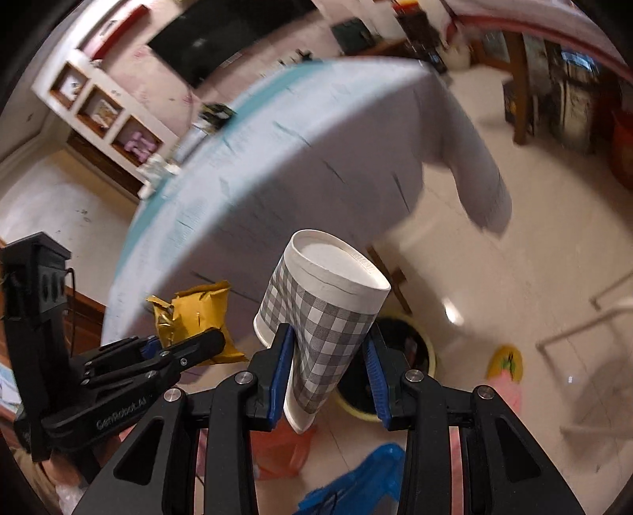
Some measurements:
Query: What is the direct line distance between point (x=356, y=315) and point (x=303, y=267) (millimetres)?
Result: 30
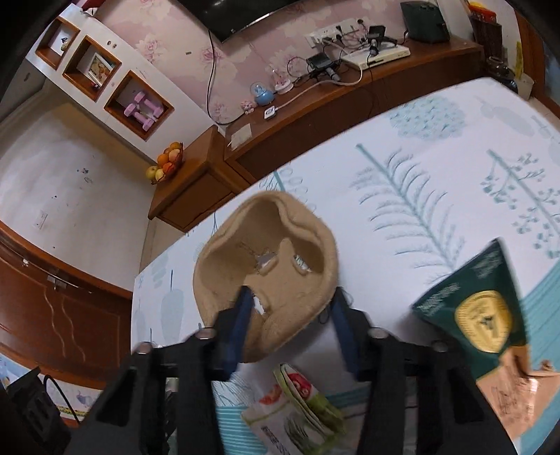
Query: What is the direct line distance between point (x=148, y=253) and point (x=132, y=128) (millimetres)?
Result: 1267
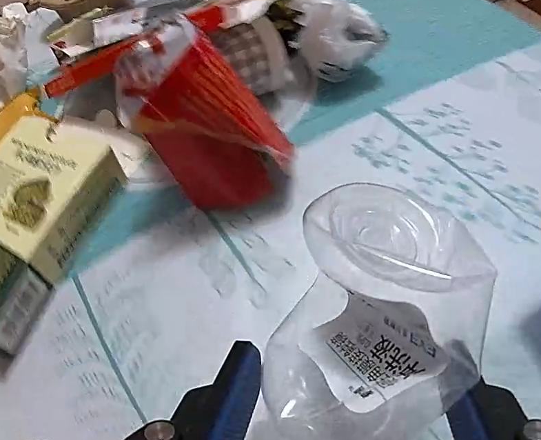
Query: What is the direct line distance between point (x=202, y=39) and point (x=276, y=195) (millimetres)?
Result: 92
